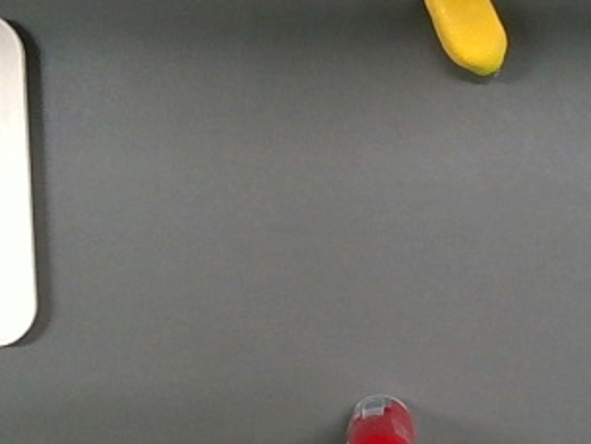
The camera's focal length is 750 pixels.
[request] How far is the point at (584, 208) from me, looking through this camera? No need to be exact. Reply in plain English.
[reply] I'd say 23 in.
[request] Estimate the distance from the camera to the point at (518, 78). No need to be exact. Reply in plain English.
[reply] 23 in, roughly.
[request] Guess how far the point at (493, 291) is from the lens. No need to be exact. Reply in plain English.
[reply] Roughly 23 in.
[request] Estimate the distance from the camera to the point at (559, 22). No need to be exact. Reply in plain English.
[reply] 23 in, roughly.
